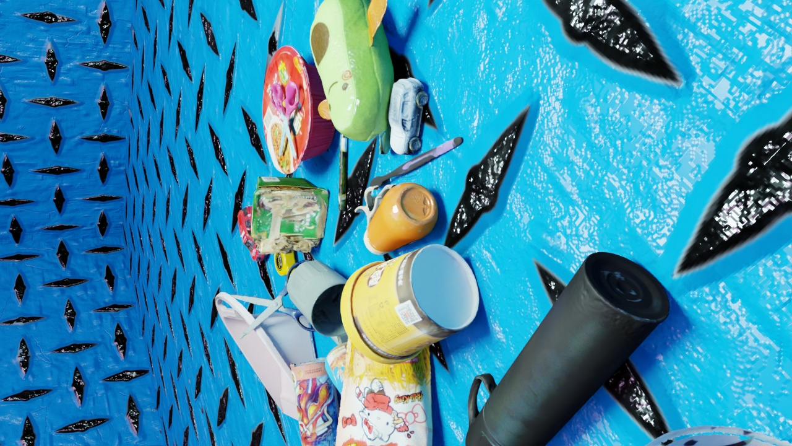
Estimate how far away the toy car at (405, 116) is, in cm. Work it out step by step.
Edges: (412, 77), (400, 154)
True span parallel to the image plane: about 9.2 cm
Span in pixels = sqrt((412 - 400)^2 + (154 - 77)^2) = 78 px
Focal length: about 570 px
Distance from the camera = focal length * true span / span in pixels = 570 * 9.2 / 78 = 67.2 cm
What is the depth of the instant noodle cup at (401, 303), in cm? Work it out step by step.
Edges: (343, 326), (477, 284)
True span parallel to the image plane: about 15.3 cm
Span in pixels = sqrt((477 - 343)^2 + (326 - 284)^2) = 140 px
Distance from the camera = focal length * true span / span in pixels = 570 * 15.3 / 140 = 62.3 cm
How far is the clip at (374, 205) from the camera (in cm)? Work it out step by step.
Edges: (393, 184), (366, 222)
True span parallel to the image plane: about 6.1 cm
Span in pixels = sqrt((393 - 366)^2 + (222 - 184)^2) = 47 px
Distance from the camera = focal length * true span / span in pixels = 570 * 6.1 / 47 = 74.0 cm
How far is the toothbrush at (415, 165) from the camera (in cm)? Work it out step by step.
Edges: (370, 186), (463, 139)
True span parallel to the image plane: about 12.6 cm
Span in pixels = sqrt((463 - 370)^2 + (186 - 139)^2) = 104 px
Distance from the camera = focal length * true span / span in pixels = 570 * 12.6 / 104 = 69.1 cm
